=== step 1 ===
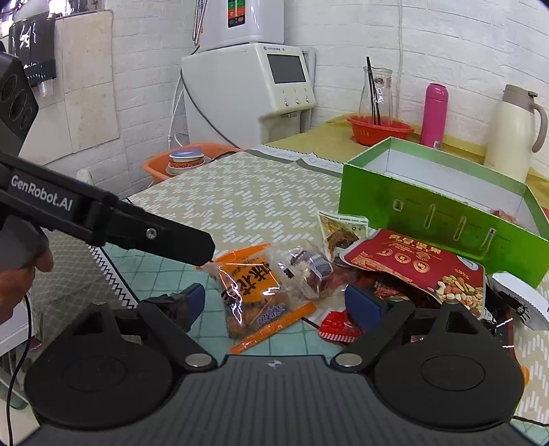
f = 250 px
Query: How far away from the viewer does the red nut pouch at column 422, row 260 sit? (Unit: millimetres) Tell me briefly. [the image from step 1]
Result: About 193mm.
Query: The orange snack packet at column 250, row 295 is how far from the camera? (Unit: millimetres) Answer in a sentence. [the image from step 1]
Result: It's 173mm away.
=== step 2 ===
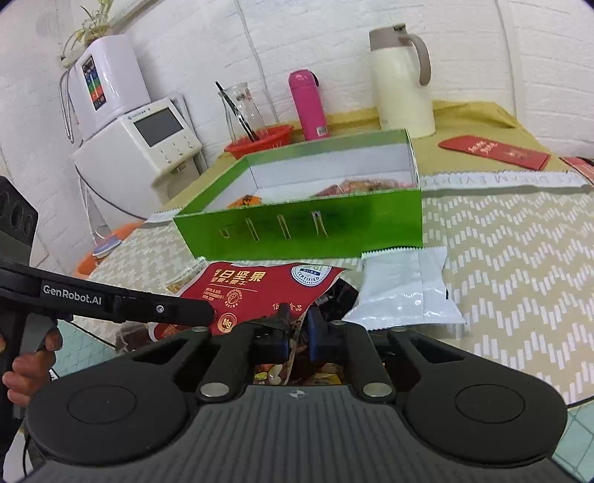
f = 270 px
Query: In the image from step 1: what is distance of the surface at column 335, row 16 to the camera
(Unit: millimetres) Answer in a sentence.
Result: It's 614mm away.
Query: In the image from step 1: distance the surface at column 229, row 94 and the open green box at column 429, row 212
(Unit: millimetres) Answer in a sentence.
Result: I get 711mm.
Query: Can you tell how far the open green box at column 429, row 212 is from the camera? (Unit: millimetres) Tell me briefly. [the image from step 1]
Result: Approximately 236mm.
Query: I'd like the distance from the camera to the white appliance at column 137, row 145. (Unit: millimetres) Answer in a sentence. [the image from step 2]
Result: That's 646mm.
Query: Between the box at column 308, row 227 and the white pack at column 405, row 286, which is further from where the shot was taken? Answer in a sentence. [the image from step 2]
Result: It would be the box.
